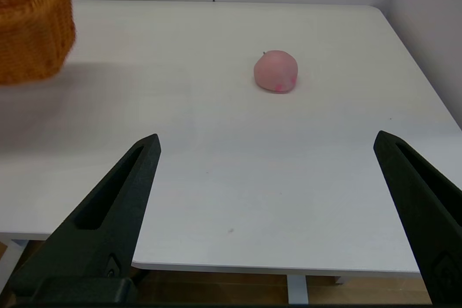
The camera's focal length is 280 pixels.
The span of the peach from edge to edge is 2.5 inches.
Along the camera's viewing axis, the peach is 15.6 inches out.
